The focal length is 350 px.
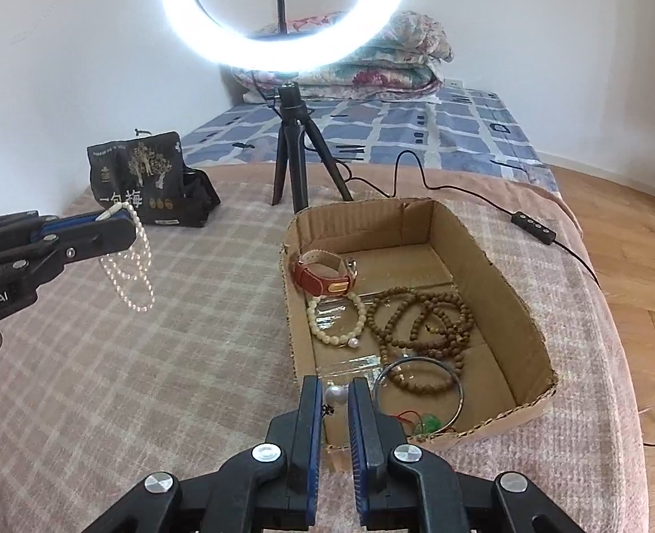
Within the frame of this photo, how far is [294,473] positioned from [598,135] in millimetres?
1902

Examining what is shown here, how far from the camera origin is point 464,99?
1.14m

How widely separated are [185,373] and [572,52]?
5.911 ft

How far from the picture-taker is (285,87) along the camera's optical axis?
1.187ft

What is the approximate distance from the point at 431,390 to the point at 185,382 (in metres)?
0.21

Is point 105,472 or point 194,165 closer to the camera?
point 105,472

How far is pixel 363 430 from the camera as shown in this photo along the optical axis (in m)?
0.09

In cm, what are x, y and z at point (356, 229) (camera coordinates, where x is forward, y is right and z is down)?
(39.1, 3.3, -4.2)

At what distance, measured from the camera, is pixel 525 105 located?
130.7 centimetres

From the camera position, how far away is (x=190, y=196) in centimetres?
46.2

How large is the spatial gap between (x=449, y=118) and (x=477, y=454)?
92.4cm

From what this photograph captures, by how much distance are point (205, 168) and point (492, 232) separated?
1.809ft

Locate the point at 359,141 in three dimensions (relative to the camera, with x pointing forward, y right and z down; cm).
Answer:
(76.3, 7.3, -28.8)

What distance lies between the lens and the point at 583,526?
5.67 inches

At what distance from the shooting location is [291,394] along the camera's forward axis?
0.27m

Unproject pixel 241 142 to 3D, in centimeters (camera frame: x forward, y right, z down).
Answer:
(80.3, -21.1, -30.9)

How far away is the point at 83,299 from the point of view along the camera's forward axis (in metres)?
0.38

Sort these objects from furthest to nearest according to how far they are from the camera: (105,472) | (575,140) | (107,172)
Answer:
(575,140), (107,172), (105,472)

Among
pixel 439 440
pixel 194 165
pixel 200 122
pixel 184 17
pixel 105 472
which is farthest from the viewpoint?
pixel 200 122

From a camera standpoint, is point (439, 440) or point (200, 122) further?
point (200, 122)

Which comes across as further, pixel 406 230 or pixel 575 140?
pixel 575 140

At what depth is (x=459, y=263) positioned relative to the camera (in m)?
0.34

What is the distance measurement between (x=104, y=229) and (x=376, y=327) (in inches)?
8.98
